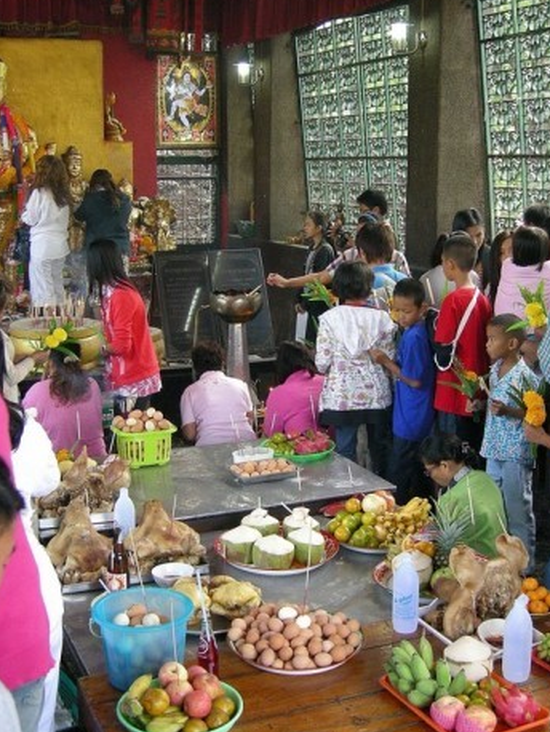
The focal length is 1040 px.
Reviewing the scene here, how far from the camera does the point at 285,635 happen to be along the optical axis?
262cm

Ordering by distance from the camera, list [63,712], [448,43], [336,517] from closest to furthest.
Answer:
[63,712] < [336,517] < [448,43]

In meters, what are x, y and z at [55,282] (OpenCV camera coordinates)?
(-2.09, -0.80, 9.91)

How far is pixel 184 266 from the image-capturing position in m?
9.10

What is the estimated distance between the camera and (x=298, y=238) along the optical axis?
11353 millimetres

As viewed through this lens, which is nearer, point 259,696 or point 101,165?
point 259,696

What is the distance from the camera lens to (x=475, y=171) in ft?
25.6

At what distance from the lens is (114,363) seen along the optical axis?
531 cm

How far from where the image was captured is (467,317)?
4798mm

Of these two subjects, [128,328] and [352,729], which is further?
[128,328]

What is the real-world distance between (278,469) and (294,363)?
1115 millimetres

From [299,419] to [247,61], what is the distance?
839cm

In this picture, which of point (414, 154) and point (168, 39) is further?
point (168, 39)

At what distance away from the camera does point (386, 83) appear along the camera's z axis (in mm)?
9281

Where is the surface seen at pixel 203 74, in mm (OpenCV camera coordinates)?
(-856, -3512, 12482)

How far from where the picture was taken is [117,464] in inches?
152

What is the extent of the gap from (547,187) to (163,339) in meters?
3.35

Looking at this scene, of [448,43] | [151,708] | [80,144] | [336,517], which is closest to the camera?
[151,708]

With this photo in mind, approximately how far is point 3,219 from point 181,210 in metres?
2.54

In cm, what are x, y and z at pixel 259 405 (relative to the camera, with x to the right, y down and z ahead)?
(-9, 24, 629)

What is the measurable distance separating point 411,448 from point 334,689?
2.70 m

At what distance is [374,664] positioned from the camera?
260 centimetres

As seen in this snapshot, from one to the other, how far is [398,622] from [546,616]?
1.36 ft
